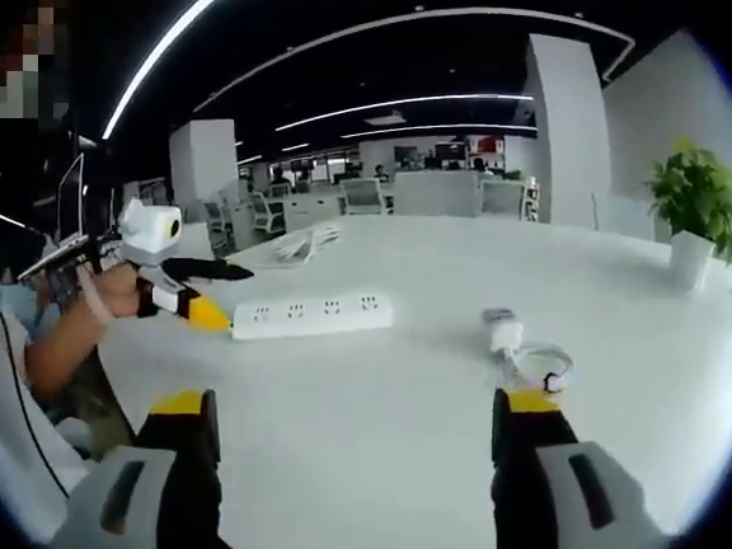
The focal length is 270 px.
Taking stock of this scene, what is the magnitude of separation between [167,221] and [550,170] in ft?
10.26

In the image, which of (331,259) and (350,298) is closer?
(350,298)

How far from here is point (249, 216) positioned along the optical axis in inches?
140.10

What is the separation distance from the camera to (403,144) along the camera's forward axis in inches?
186.09

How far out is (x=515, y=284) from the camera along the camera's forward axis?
40.2 centimetres

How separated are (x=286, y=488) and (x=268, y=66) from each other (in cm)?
427.5

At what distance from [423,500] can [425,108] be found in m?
5.49

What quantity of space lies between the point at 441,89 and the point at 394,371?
4.98 meters

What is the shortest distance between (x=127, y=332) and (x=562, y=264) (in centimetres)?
86.4

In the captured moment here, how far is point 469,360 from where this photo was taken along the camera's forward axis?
0.809 feet

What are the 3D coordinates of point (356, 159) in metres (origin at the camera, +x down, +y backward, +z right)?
(-2.247, -4.906, -0.172)

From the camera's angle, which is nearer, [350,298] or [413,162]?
[350,298]

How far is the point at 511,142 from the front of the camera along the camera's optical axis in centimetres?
397.4

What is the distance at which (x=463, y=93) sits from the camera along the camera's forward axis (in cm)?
368.5

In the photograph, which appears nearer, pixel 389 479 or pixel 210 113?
pixel 389 479

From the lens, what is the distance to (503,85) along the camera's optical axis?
3257mm

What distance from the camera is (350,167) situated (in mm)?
4934

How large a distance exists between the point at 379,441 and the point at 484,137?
5.30 meters

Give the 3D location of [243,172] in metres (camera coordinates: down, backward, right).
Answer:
(-2.244, -5.096, -2.634)

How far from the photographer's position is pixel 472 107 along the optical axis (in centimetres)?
403.8

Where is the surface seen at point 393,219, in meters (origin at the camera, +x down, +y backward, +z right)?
(-0.227, -1.083, 0.113)

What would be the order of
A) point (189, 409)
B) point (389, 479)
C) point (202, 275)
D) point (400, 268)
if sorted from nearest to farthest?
point (189, 409) < point (389, 479) < point (202, 275) < point (400, 268)

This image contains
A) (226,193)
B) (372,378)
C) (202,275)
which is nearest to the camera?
(372,378)
